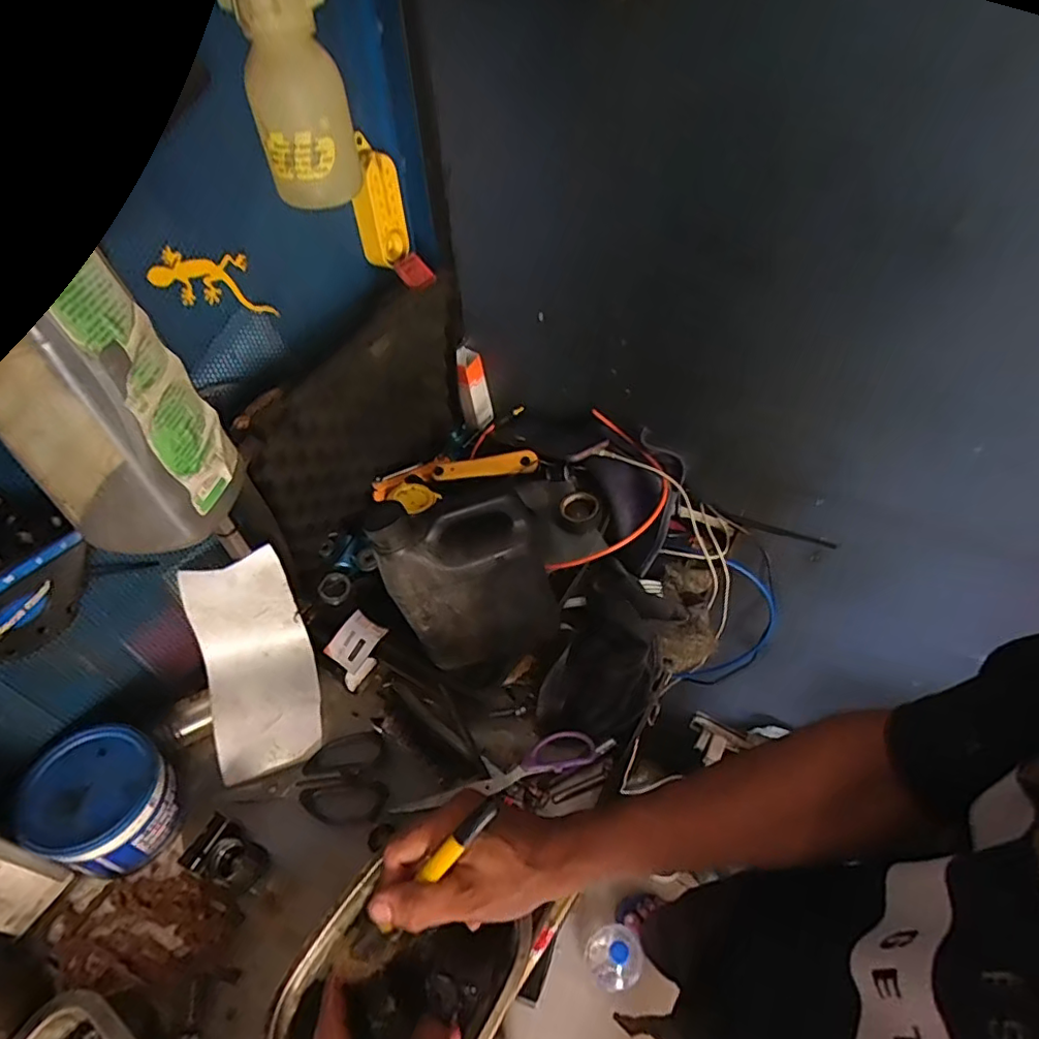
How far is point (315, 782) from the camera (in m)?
0.575
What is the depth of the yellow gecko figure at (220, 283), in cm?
49.8
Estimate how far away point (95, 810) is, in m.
0.482
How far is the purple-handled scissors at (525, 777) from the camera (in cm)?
56.9
